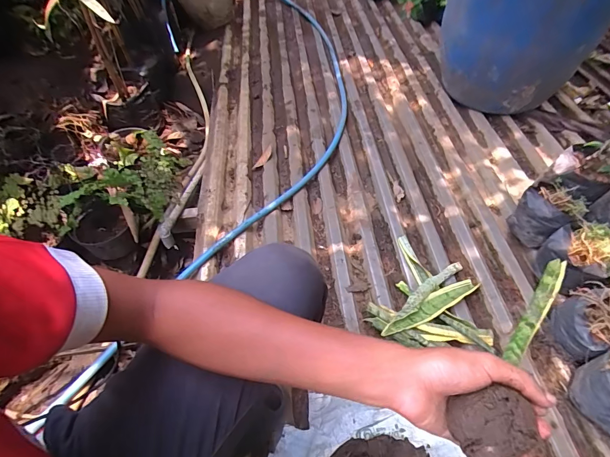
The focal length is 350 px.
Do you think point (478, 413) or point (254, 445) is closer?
point (478, 413)

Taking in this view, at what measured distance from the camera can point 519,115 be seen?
119.2 cm

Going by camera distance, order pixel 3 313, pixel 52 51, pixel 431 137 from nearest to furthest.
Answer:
pixel 3 313
pixel 431 137
pixel 52 51

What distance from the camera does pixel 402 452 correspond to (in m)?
0.571

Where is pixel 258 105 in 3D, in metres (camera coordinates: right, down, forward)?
(-0.170, -0.445, 1.282)

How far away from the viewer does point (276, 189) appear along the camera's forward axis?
1.035 meters

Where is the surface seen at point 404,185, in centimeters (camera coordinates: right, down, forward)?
(29.0, -12.6, 102.9)

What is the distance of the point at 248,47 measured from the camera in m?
1.489

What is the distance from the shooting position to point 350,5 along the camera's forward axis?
1691mm

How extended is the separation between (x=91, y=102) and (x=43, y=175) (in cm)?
55.9

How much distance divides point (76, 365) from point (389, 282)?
70.9cm

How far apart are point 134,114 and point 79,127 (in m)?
0.169

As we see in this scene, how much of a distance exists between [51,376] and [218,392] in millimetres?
565

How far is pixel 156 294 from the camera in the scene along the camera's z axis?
0.333 meters

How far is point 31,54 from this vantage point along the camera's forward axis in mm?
1590

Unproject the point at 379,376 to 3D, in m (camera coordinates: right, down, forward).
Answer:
(0.063, 0.125, 0.300)

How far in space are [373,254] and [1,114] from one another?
4.844ft

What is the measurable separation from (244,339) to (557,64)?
115.2 cm

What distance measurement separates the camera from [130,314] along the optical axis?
0.313m

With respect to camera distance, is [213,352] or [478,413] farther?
[213,352]

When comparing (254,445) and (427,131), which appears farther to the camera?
(427,131)

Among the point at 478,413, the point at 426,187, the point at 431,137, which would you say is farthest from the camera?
the point at 431,137

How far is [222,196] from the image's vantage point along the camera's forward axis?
1018mm
